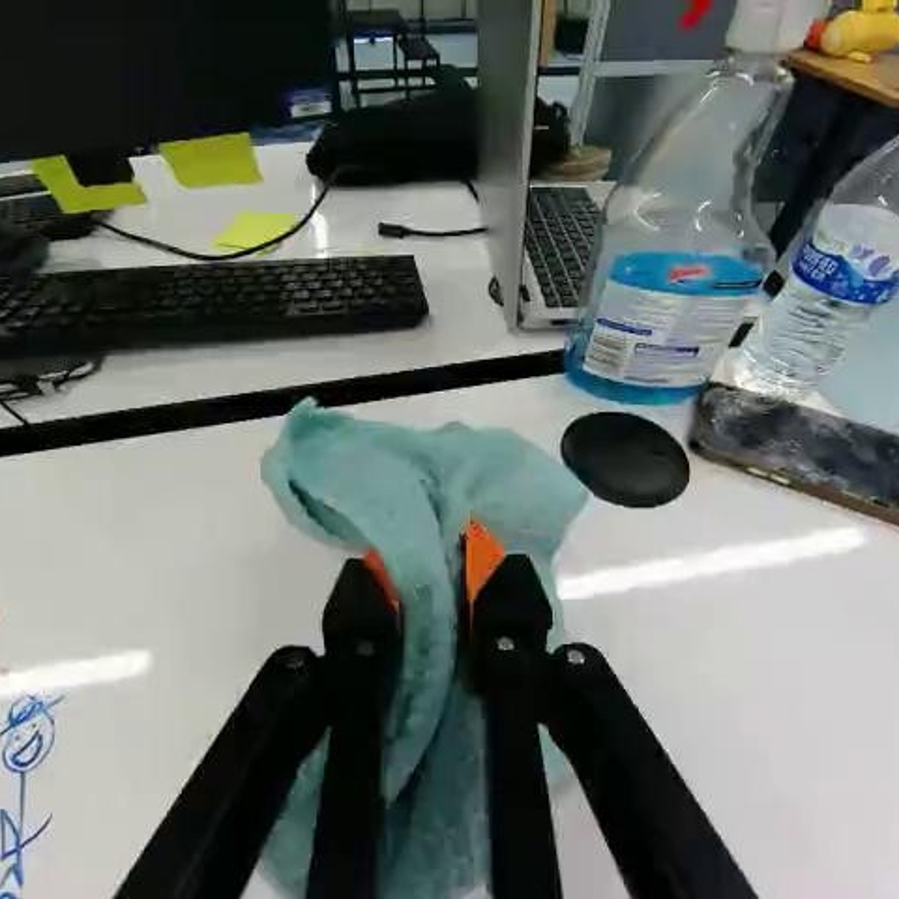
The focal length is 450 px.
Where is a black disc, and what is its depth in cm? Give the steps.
Pixel: (628, 459)
Edge pixels: (584, 417), (669, 501)
Size in the image = sqrt((669 - 584)**2 + (501 - 417)**2) = 120 px
Real size ~ 8.7 cm
Depth = focal length * real size / size in the image = 450 * 8.7 / 120 = 32.6 cm
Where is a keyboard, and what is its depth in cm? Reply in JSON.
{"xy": [66, 313], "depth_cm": 38.1}
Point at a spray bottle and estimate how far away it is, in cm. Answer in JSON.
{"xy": [682, 261], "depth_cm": 27.0}
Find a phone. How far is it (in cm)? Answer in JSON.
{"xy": [866, 469], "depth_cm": 30.4}
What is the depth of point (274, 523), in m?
0.295
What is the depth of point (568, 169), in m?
0.599
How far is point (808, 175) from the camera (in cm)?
161.4
